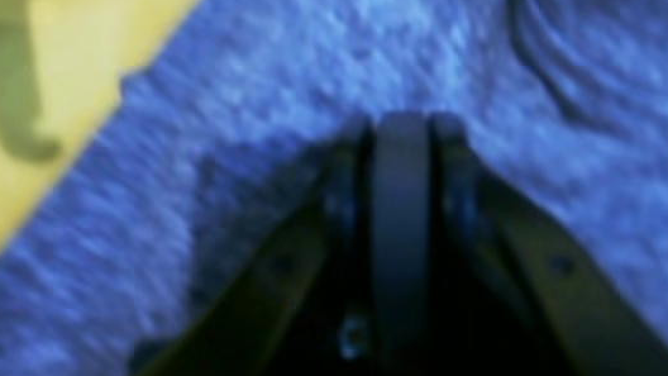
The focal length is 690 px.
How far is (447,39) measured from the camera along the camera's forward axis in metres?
0.129

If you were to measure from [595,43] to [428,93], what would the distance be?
0.105ft

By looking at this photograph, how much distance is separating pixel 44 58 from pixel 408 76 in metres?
0.082

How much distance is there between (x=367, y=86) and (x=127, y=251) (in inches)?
2.20

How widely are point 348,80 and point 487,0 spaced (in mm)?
31

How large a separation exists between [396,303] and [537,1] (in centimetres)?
6.5

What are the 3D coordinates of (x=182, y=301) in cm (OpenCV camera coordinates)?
(-2.8, 2.2, 14.1)

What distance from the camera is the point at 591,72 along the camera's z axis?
12.1 cm

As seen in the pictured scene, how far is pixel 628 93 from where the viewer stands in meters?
0.119

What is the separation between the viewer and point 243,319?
0.263ft

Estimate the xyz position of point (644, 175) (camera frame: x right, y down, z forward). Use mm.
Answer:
(56, -2, 118)

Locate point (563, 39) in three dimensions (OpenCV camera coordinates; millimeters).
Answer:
(42, -27, 123)

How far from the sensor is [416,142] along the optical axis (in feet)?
0.339

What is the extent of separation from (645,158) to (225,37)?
0.082m

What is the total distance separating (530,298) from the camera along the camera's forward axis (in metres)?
0.080

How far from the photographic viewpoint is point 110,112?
6.27 inches

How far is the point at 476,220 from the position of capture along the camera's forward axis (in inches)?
3.77

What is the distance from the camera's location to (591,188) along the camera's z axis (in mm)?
119
